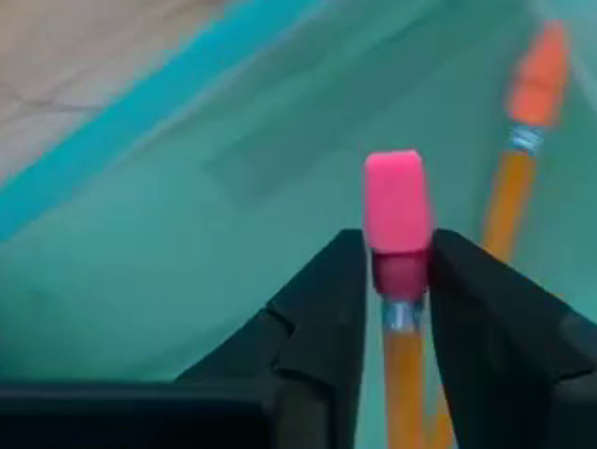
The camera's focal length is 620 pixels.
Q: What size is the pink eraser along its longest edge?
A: 2.4 centimeters
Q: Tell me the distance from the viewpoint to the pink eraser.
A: 10.1 centimeters
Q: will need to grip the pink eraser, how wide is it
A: 1.1 centimeters
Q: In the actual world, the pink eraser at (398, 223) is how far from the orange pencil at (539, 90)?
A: 7.2 centimeters
